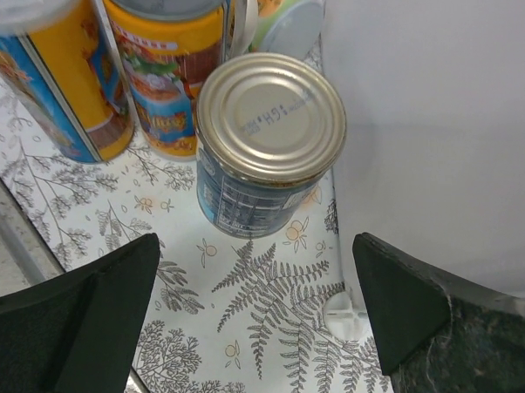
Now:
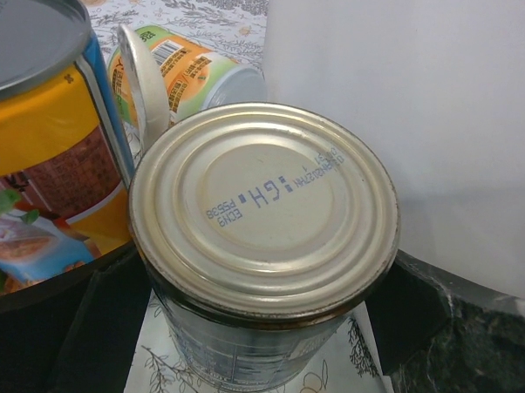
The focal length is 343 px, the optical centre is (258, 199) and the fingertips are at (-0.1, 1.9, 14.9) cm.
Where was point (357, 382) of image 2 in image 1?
[323, 233]
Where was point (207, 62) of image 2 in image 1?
out of view
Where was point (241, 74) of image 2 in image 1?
[305, 6]
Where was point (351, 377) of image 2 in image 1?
[321, 230]
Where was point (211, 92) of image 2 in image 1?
[281, 17]
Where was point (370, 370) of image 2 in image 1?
[334, 230]
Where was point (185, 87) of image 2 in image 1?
[263, 7]
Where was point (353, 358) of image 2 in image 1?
[326, 221]
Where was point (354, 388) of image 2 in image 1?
[321, 235]
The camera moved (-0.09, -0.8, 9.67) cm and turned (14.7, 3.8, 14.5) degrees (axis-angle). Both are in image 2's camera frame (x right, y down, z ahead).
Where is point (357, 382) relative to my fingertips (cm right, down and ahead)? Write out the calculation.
Same point in image 1: (323, 233)
Lens distortion: small
Corrected for the turn = (323, 233) rotated by (-14.7, -3.8, -14.5) degrees = (321, 309)
Disparity in y = 309 − 382 = -73 px
Pixels from centre = 309 − 199 = 110 px
Depth = (focal length × move down − pixels from centre × move ahead) / disparity = (343 × (-0.8) − 110 × 9.67) / (-73) = (-274.4 − 1063.7) / (-73) = -1338.1 / (-73) = 18.3 cm
Right of the camera ≈ 5.3 cm
Down from the camera ≈ 10.0 cm
Offset = (right, down, depth) − fingertips = (5.3, 10.0, 18.3) − (-0.1, 1.9, 14.9) = (5.4, 8.1, 3.4) cm
Is that point where the fingertips would close? no
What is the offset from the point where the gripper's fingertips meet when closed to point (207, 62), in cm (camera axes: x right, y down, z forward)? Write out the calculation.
Same point in image 1: out of view, so can't triangulate
Depth ≈ 20.9 cm
Right of the camera = (x − centre x) × depth / focal length = (207 − 258) × 20.9 / 343 = -3.1 cm
Down from the camera = (y − centre y) × depth / focal length = (62 − 199) × 20.9 / 343 = -8.3 cm
Offset = (right, down, depth) − fingertips = (-3.1, -8.3, 20.9) − (-0.1, 1.9, 14.9) = (-3.0, -10.2, 6.0) cm
Is that point where the fingertips would close? no
